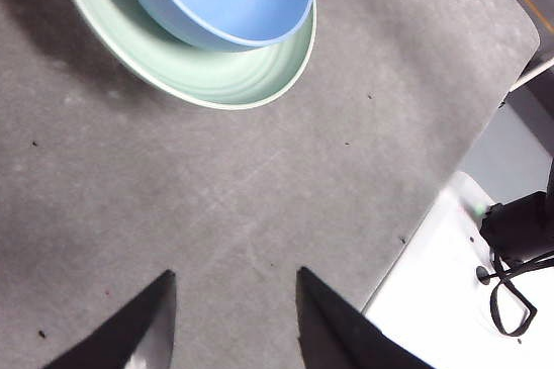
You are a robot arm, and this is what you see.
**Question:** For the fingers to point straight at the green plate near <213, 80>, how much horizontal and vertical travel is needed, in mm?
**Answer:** 20 millimeters left, 13 millimeters up

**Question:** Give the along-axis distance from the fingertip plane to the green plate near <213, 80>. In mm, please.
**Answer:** approx. 258 millimeters

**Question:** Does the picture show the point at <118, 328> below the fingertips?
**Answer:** yes

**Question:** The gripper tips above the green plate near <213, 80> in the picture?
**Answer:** no

